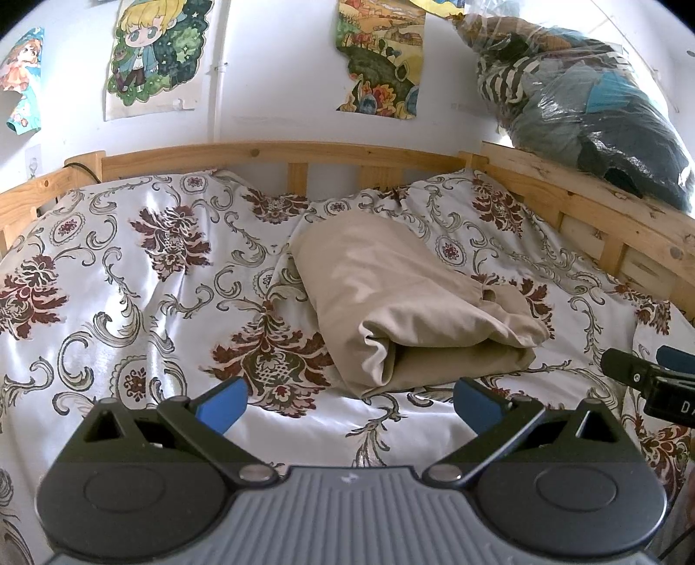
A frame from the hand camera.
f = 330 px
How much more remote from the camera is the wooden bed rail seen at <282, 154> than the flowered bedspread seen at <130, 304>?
357 millimetres
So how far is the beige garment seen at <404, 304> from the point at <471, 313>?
73 millimetres
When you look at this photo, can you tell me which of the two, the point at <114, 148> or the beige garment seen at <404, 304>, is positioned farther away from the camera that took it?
The point at <114, 148>
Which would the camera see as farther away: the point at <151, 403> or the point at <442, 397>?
The point at <442, 397>
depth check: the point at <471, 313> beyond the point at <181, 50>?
No
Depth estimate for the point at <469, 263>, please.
613 millimetres
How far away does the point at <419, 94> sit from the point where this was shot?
793 millimetres
